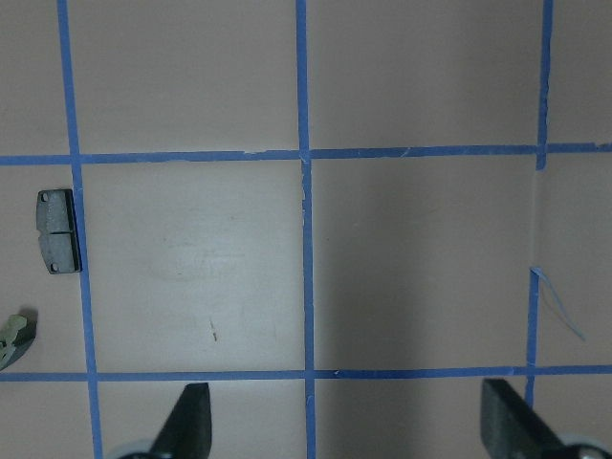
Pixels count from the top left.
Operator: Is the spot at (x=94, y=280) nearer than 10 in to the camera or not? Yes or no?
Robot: no
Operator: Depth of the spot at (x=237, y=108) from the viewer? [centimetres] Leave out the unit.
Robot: 45.1
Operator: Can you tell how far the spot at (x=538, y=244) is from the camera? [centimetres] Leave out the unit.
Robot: 46.4
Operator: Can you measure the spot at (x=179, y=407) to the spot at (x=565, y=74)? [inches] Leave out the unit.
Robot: 18.9
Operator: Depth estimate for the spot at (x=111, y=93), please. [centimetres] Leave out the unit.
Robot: 45.1
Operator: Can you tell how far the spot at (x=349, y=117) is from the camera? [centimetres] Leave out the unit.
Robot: 45.1
